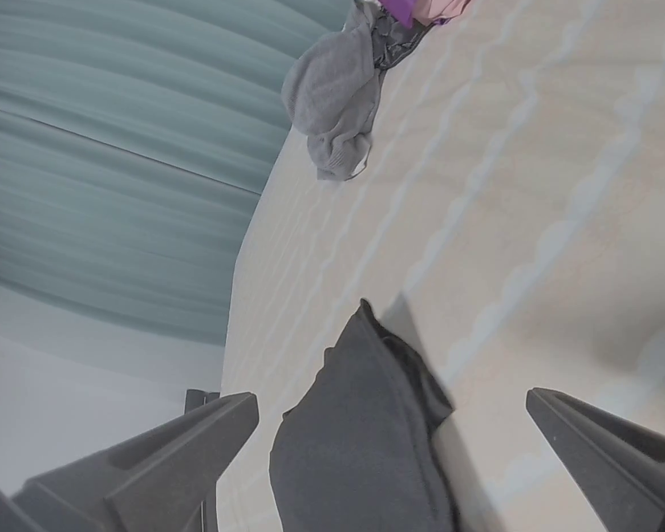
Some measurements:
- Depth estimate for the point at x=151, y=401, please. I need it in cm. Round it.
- Around 241 centimetres
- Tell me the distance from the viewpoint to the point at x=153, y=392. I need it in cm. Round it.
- Around 231 centimetres
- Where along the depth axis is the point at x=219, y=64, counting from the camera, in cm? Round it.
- Around 124 centimetres
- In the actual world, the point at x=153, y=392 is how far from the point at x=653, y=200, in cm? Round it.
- Around 302 centimetres
